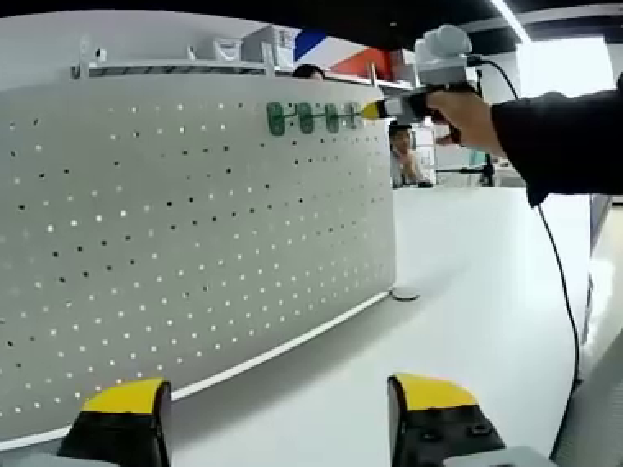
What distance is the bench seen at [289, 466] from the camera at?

The bench seen at [289, 466] is at a depth of 10.4 in.

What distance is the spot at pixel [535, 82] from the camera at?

The spot at pixel [535, 82] is at a depth of 164.8 in.

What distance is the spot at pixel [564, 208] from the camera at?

The spot at pixel [564, 208] is at a depth of 42.3 in.

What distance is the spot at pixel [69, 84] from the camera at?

The spot at pixel [69, 84] is at a depth of 9.8 in.

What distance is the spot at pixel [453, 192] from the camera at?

The spot at pixel [453, 192] is at a depth of 68.5 in.

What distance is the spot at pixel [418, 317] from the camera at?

The spot at pixel [418, 317] is at a depth of 20.5 in.

